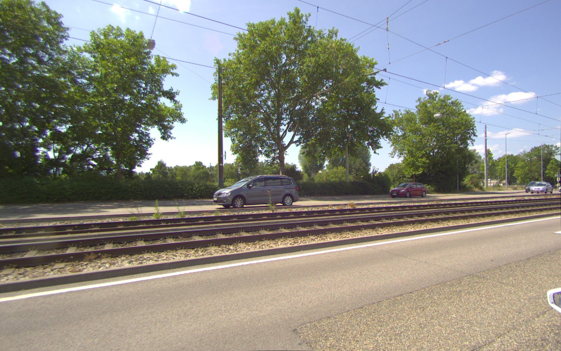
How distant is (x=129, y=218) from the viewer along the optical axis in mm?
9775

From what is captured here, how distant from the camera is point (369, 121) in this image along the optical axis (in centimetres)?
3098

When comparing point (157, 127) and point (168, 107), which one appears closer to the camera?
point (157, 127)

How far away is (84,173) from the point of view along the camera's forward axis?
2134 centimetres

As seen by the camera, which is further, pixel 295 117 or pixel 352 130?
pixel 352 130

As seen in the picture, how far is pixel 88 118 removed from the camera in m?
20.6

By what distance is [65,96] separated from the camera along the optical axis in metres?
21.1

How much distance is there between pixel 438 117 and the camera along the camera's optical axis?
4226 centimetres

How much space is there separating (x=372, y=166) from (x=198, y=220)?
1234 inches

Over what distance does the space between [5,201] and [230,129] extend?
21045 mm

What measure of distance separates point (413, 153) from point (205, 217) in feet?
122

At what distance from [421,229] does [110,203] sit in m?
17.5

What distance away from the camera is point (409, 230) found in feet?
25.9

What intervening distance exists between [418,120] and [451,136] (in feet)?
18.0

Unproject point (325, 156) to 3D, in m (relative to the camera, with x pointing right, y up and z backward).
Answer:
(5.52, 2.67, -37.20)

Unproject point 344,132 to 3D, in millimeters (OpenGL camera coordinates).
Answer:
(7883, 5534, -36489)

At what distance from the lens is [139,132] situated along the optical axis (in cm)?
2227

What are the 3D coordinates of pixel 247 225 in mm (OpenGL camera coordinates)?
(-1055, -1396, -8689)

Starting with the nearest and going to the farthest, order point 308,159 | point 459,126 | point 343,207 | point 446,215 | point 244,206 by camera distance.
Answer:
point 446,215 < point 244,206 < point 343,207 < point 308,159 < point 459,126

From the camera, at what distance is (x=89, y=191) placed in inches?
785

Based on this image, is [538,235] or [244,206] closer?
[538,235]

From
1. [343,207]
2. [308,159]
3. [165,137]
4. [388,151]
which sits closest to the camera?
[343,207]

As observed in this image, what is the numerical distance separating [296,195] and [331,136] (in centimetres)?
1807
